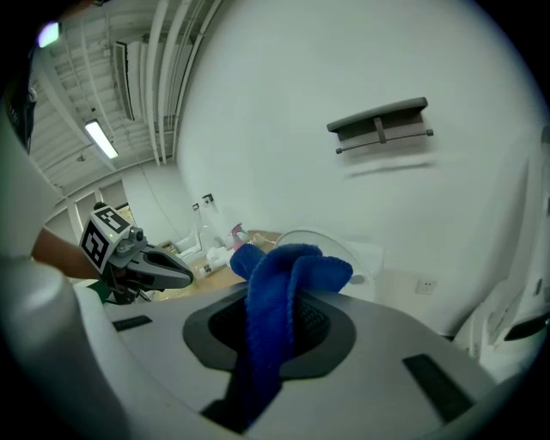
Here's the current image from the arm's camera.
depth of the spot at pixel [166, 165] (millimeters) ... 2822
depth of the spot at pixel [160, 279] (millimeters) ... 157
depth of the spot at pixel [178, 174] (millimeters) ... 3012
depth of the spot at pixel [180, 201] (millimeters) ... 3074
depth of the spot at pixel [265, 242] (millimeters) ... 806
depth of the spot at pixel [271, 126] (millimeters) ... 578
